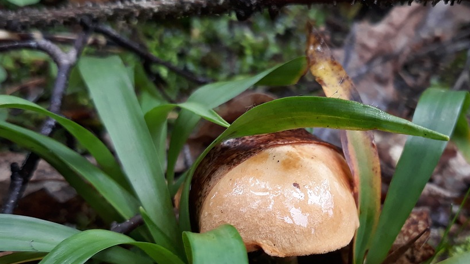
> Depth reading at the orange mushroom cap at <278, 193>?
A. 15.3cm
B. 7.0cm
A. 15.3cm
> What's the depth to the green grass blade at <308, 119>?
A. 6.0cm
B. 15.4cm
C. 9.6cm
B. 15.4cm
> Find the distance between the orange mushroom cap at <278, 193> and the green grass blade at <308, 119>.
2.4cm
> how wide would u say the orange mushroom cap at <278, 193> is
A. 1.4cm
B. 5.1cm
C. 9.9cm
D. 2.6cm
B. 5.1cm
